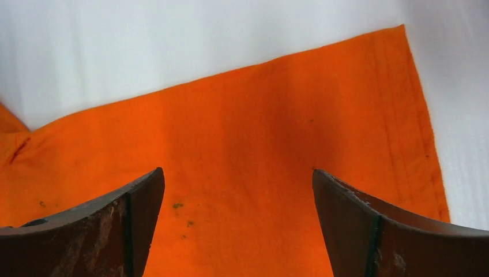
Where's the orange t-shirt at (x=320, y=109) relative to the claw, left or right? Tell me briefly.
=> Measured against the claw, the orange t-shirt at (x=320, y=109) lies right.
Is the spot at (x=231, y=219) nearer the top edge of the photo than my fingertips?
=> No.
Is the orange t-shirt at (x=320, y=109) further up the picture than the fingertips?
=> Yes.
